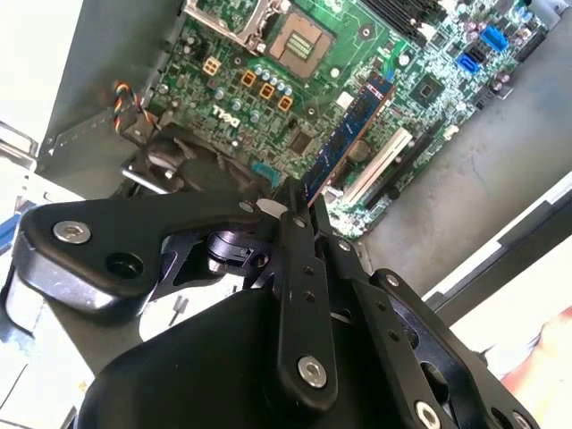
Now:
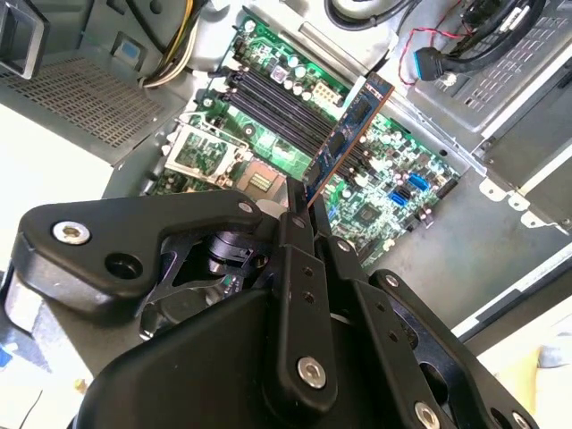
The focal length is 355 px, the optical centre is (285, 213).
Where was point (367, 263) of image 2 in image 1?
[422, 160]
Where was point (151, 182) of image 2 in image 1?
[165, 55]
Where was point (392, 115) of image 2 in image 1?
out of view
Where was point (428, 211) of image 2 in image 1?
[505, 78]
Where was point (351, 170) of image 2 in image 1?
[413, 21]
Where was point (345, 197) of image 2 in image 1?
[402, 65]
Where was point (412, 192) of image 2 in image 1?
[485, 55]
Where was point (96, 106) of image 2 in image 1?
out of view
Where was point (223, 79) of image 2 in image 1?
out of view
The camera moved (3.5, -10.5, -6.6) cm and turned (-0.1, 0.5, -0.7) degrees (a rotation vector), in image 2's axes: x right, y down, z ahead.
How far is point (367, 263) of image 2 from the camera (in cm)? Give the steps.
Match in image 1: (422, 160)
Lens distortion: small
Corrected for the turn = (422, 160) rotated by (0.1, -0.5, 0.7) degrees = (419, 161)
Disparity in y = 161 − 263 = -102 px
Pixels from centre = 161 − 213 = -52 px
Depth = (focal length × move down − pixels from centre × move ahead) / disparity = (355 × (-10.5) − (-52) × (-6.6)) / (-102) = (-3727.5 − 343.2) / (-102) = -4070.7 / (-102) = 39.9 cm
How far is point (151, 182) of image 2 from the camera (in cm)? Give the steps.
Match in image 1: (165, 55)
Lens distortion: small
Corrected for the turn = (165, 55) rotated by (0.1, -0.5, 0.7) degrees = (163, 52)
Disparity in y = 52 − 182 = -130 px
Pixels from centre = 52 − 213 = -161 px
Depth = (focal length × move down − pixels from centre × move ahead) / disparity = (355 × (-10.5) − (-161) × (-6.6)) / (-130) = (-3727.5 − 1062.6) / (-130) = -4790.1 / (-130) = 36.8 cm
